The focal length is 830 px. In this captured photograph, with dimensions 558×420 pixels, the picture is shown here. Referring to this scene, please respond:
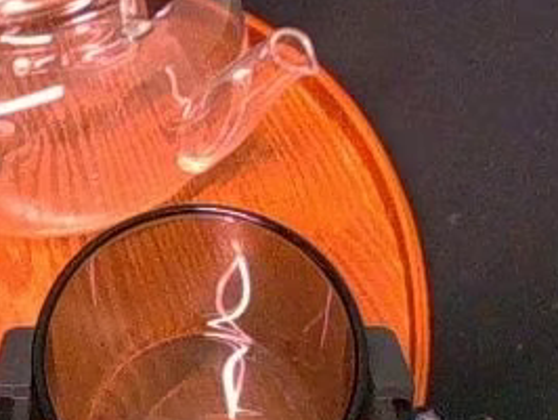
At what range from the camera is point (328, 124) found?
1.069 ft

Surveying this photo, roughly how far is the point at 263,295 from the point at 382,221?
10.8 centimetres

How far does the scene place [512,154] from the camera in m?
0.322

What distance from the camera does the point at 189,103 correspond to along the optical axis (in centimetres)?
26.4

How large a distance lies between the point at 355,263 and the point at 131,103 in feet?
0.306

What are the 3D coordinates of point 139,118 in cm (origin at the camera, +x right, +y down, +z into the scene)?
(-4.5, -2.9, 25.9)

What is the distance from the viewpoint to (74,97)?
250 mm

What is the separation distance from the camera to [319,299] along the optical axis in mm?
189

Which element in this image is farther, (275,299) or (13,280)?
(13,280)

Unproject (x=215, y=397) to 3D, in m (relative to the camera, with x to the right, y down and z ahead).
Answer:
(-0.016, 0.045, 0.205)

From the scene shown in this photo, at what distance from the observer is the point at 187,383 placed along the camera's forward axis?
20.7 centimetres

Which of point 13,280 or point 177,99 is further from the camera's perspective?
point 13,280

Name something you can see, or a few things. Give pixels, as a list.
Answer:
- glass [206, 358]

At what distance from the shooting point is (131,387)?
0.667 ft

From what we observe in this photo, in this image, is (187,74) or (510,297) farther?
(510,297)

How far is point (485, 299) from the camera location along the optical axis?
28.5 cm

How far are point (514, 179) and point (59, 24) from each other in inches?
6.84

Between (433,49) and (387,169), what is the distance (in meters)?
0.090
